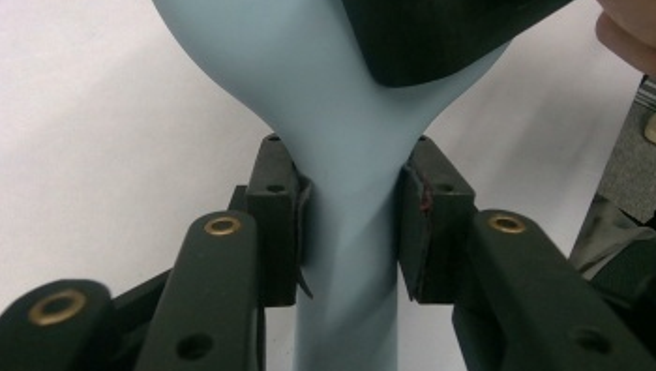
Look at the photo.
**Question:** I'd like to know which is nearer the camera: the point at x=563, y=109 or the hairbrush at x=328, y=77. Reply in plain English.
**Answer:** Between the point at x=563, y=109 and the hairbrush at x=328, y=77, the one that comes first in depth is the hairbrush at x=328, y=77.

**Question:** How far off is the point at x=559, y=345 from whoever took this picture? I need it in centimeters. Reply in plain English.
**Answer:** The z-distance from the camera to the point at x=559, y=345 is 5.0 cm.

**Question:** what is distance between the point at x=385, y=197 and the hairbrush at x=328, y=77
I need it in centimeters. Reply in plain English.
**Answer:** A straight line from the point at x=385, y=197 to the hairbrush at x=328, y=77 would be 3.0 cm long.

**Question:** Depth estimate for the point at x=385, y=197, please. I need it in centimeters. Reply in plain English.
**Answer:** The camera is separated from the point at x=385, y=197 by 9.3 cm.

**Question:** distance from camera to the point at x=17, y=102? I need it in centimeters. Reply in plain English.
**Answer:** Measured from the camera, the point at x=17, y=102 is 17.2 cm away.

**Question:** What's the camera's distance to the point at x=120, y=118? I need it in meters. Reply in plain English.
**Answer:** The distance between the lens and the point at x=120, y=118 is 0.172 m.

